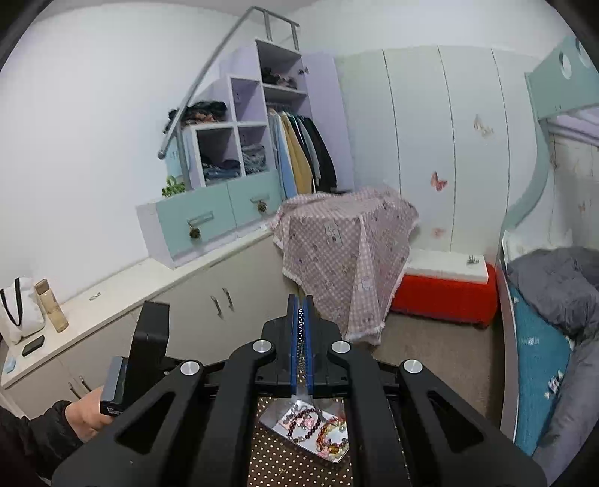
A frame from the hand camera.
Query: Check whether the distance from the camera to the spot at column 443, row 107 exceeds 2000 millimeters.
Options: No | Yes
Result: No
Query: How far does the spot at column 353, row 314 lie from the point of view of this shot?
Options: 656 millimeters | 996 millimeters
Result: 996 millimeters
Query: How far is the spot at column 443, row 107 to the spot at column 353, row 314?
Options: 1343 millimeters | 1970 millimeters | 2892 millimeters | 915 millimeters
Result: 1343 millimeters
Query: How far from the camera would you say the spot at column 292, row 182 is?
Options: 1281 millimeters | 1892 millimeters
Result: 1281 millimeters
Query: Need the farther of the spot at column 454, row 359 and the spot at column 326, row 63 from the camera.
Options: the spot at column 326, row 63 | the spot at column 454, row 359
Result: the spot at column 326, row 63
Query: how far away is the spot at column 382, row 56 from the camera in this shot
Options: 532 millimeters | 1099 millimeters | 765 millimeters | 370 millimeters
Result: 1099 millimeters
